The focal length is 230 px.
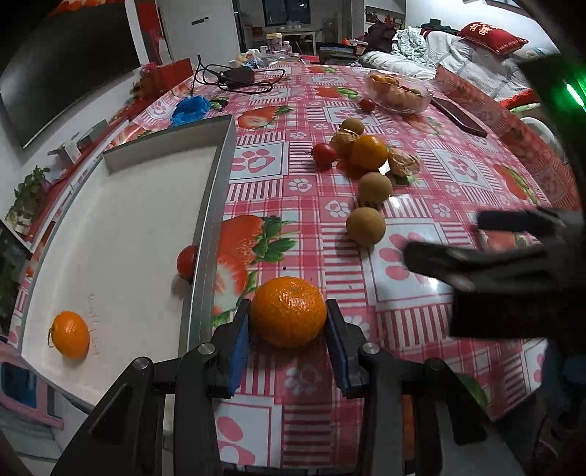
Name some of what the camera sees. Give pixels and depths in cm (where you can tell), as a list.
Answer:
- lone tomato (367, 104): 27.3 cm
- small orange (70, 334)
- tray (214, 205): 14.7 cm
- red tomato (188, 261): 12.7 cm

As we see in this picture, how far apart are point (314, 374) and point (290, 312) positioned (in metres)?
0.042

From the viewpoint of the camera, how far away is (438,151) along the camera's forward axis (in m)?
0.218

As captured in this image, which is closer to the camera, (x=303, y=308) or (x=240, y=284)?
(x=303, y=308)

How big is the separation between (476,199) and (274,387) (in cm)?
25.2

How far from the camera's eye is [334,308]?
108 millimetres

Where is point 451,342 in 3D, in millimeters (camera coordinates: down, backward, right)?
(58, -104, 103)

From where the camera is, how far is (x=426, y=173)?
0.194 metres

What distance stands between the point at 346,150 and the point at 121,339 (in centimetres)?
25.3

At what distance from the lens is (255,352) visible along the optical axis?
116 millimetres

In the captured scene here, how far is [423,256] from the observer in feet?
0.335

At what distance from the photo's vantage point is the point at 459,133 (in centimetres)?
26.1

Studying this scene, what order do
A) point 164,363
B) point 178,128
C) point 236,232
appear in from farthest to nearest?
point 178,128
point 236,232
point 164,363

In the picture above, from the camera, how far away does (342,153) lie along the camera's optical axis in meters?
0.205

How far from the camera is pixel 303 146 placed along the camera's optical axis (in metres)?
0.225

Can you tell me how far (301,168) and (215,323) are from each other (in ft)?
0.504

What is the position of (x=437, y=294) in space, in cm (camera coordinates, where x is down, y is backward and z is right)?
(2.9, -12.4, 10.0)
